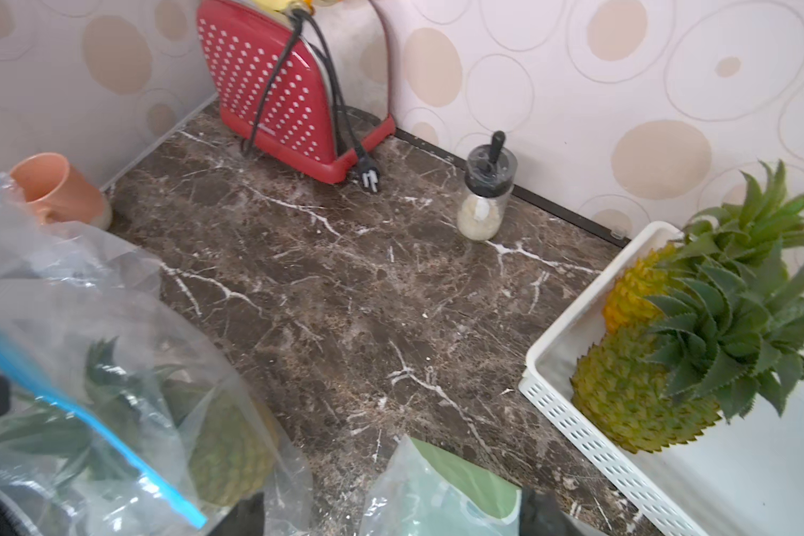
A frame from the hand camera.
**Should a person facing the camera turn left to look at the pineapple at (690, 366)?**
Yes

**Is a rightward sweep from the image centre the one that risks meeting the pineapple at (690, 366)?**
Yes

